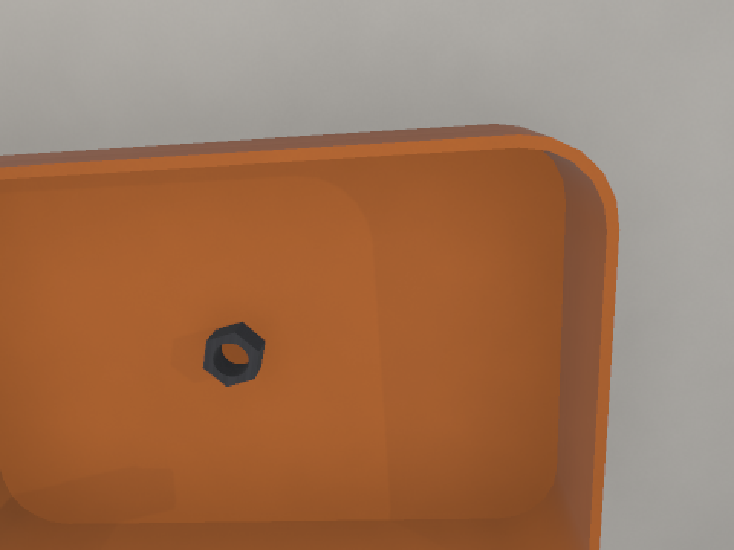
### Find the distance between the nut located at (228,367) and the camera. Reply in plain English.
Depth: 7.2 inches.

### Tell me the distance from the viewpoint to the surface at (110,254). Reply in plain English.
It's roughly 7.0 inches from the lens.

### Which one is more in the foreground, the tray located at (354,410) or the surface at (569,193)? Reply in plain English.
The surface at (569,193) is nearer.

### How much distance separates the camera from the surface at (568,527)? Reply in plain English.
It's 6.8 inches away.

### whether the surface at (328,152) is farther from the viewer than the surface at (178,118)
No

